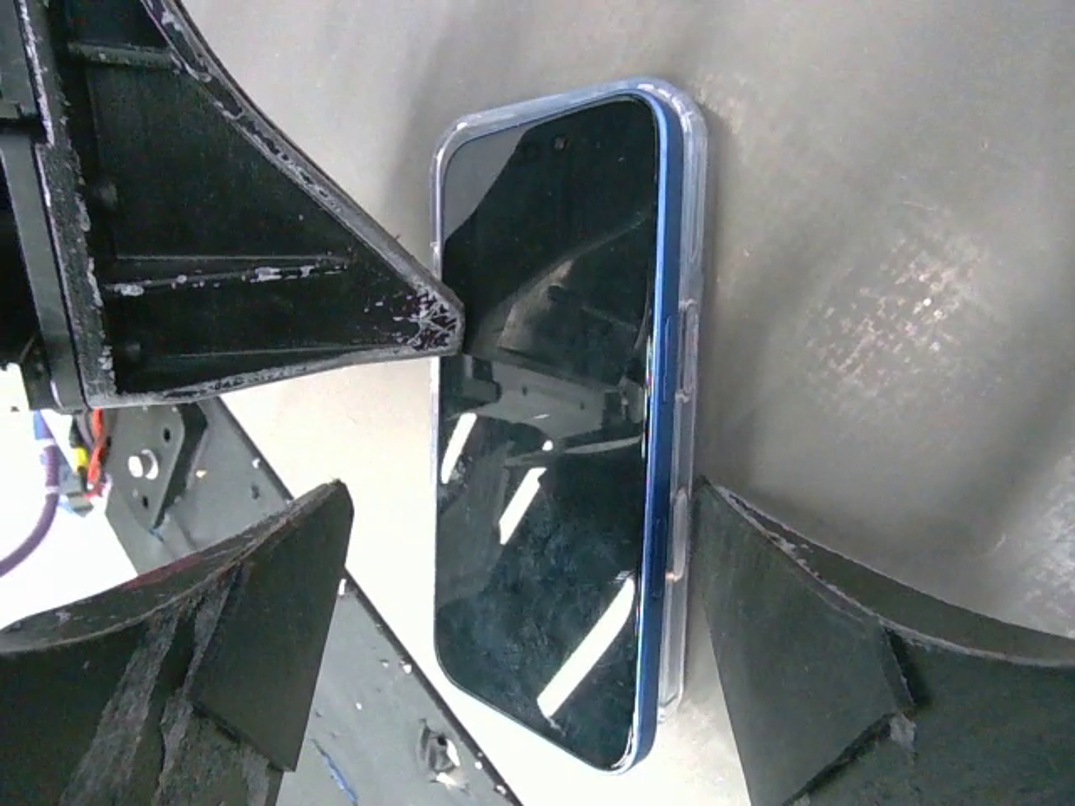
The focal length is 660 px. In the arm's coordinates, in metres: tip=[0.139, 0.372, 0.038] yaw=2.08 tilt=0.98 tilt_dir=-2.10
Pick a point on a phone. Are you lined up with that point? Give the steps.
Phone: at (568, 193)
Where the gripper would land if lowered vertically: (549, 490)
Error right in the picture ≈ 0.007 m
Error up in the picture ≈ 0.068 m
Picture right, in the arm's axes = (cos(yaw), sin(yaw)) = (cos(2.08), sin(2.08)) = (-0.487, 0.873)
Picture up, in the arm's axes = (-sin(yaw), cos(yaw)) = (-0.873, -0.487)
Move = error right × picture right + error up × picture up = 0.007 × (-0.487, 0.873) + 0.068 × (-0.873, -0.487) = (-0.063, -0.027) m
Target = tip + move = (0.139, 0.372) + (-0.063, -0.027) = (0.076, 0.345) m
Length of the move = √((-0.063)² + (-0.027)²) = 0.069 m
Lined up (within 0.02 m)? 0.069 ≥ 0.02, so no
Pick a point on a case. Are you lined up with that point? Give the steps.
Case: at (681, 109)
Where the gripper would land if lowered vertically: (549, 490)
Error right in the picture ≈ 0.032 m
Error up in the picture ≈ 0.082 m
Picture right, in the arm's axes = (cos(yaw), sin(yaw)) = (cos(2.08), sin(2.08)) = (-0.487, 0.873)
Picture up, in the arm's axes = (-sin(yaw), cos(yaw)) = (-0.873, -0.487)
Move = error right × picture right + error up × picture up = 0.032 × (-0.487, 0.873) + 0.082 × (-0.873, -0.487) = (-0.087, -0.012) m
Target = tip + move = (0.139, 0.372) + (-0.087, -0.012) = (0.052, 0.360) m
Length of the move = √((-0.087)² + (-0.012)²) = 0.088 m
Lined up (within 0.02 m)? 0.088 ≥ 0.02, so no
